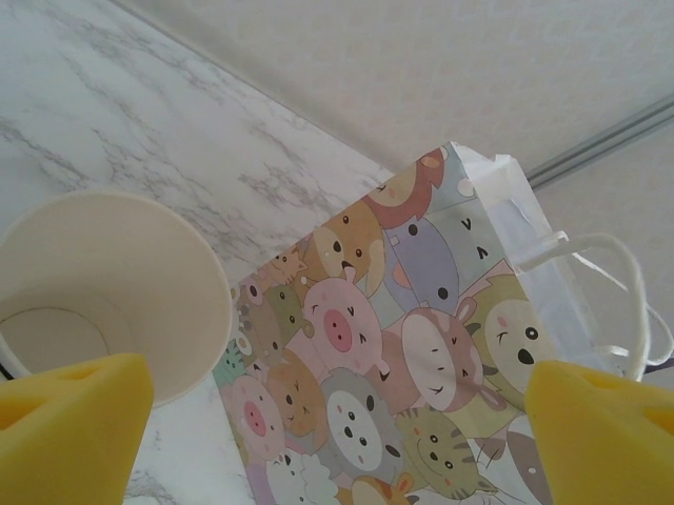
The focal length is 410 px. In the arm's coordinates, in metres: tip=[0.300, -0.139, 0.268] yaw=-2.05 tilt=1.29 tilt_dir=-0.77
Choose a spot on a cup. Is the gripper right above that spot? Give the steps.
Cup: pixel (106, 274)
Going straight down, the gripper lands at: (33, 485)
Offset right in the image: about -0.031 m (measured parallel to the ground, though from here the point appears right of the landing spot)
Offset up in the image: about 0.076 m
Image right, in the arm's axes = (cos(yaw), sin(yaw)) = (cos(-2.05), sin(-2.05)) = (-0.461, -0.887)
Image up, in the arm's axes = (-sin(yaw), cos(yaw)) = (0.887, -0.461)
Move = offset right * image right + offset up * image up = -0.031 * (-0.461, -0.887) + 0.076 * (0.887, -0.461) = (0.082, -0.008) m
Target = tip + move = (0.300, -0.139) + (0.082, -0.008) = (0.382, -0.147) m
Length of the move = sqrt(0.082^2 + (-0.008)^2) = 0.082 m
Lined up (within 0.02 m)? 0.082 >= 0.02, so no
